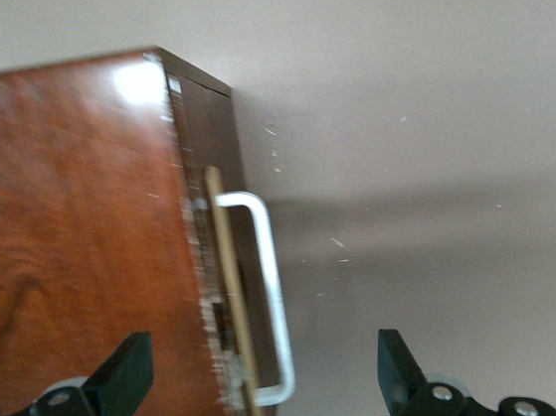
Along the approach vector, what's the offset from the TCP to the white handle at x=274, y=394 (mm)? Just the number.
Answer: 113
Vertical offset of the white handle at x=274, y=394 w.r.t. gripper axis, tool frame. Measure in mm. Just the number. Positive means down.
Answer: 93
